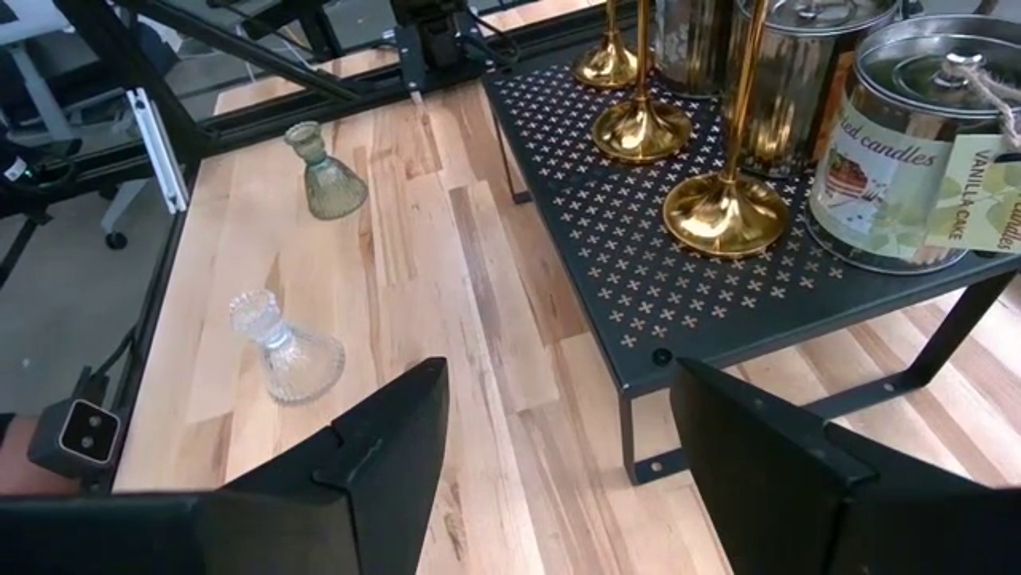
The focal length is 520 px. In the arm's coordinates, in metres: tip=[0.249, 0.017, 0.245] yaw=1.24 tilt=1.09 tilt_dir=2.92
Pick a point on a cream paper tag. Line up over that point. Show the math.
Cream paper tag: pixel (977, 210)
Going straight down, the gripper lands: below the picture
Error right in the picture ≈ 0.158 m
Error up in the picture ≈ 0.100 m
Picture right, in the arm's axes = (cos(yaw), sin(yaw)) = (cos(1.24), sin(1.24)) = (0.325, 0.946)
Picture up, in the arm's axes = (-sin(yaw), cos(yaw)) = (-0.946, 0.325)
Move = error right * picture right + error up * picture up = 0.158 * (0.325, 0.946) + 0.100 * (-0.946, 0.325) = (-0.043, 0.182) m
Goal = tip + move = (0.249, 0.017) + (-0.043, 0.182) = (0.206, 0.199) m
Length of the move = sqrt((-0.043)^2 + 0.182^2) = 0.187 m
Lined up already (within 0.02 m)? 0.187 >= 0.02, so no
